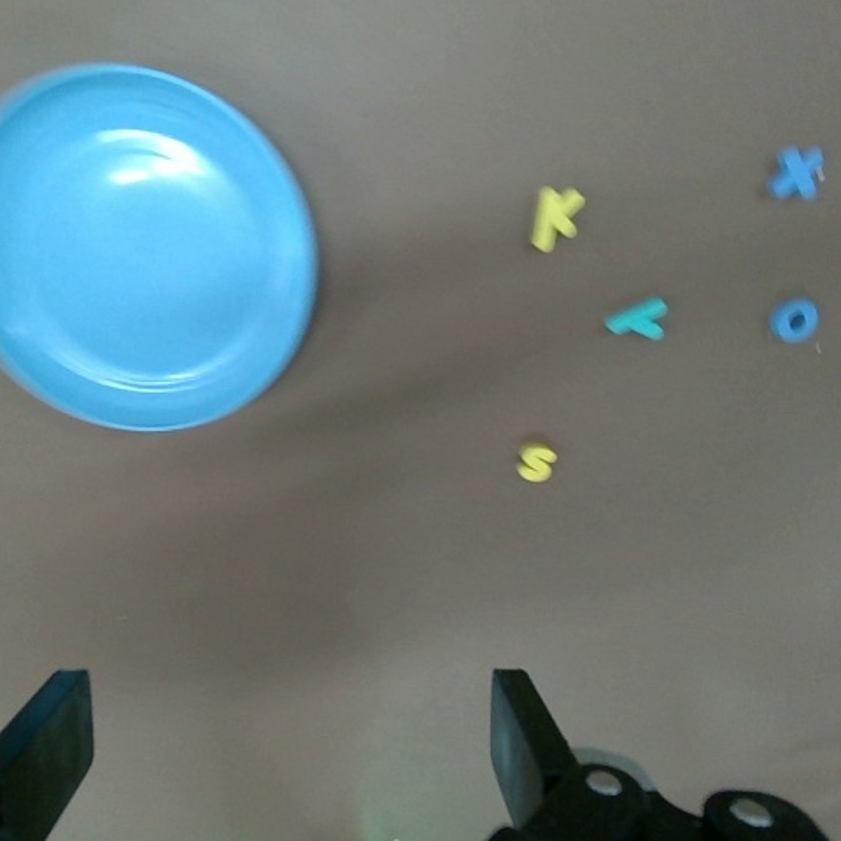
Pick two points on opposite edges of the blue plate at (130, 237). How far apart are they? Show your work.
Physical size ≈ 19.8 cm
Edges: (128, 67), (128, 428)
Size in pixels = 428 − 67 = 361 px
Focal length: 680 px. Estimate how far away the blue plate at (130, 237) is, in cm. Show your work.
Distance from the camera = focal length × physical size / size in pixels = 680 × 19.8 / 361 = 37.3 cm
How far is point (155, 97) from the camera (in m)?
0.352
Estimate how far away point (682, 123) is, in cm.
38.0
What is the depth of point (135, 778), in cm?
54.6
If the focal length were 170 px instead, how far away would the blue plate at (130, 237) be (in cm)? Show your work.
Distance from the camera = focal length × physical size / size in pixels = 170 × 19.8 / 361 = 9.3 cm
